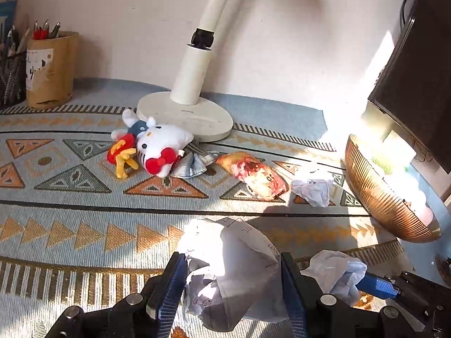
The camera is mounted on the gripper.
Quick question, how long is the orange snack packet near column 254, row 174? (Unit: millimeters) 78 millimeters
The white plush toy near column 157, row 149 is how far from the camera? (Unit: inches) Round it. 8 inches
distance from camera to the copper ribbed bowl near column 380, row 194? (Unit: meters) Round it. 0.25 meters
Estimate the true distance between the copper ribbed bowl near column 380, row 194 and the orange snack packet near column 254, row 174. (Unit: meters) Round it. 0.18 meters
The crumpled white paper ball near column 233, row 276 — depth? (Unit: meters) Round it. 0.09 meters
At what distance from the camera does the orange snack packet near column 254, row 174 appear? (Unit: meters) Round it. 0.25 meters
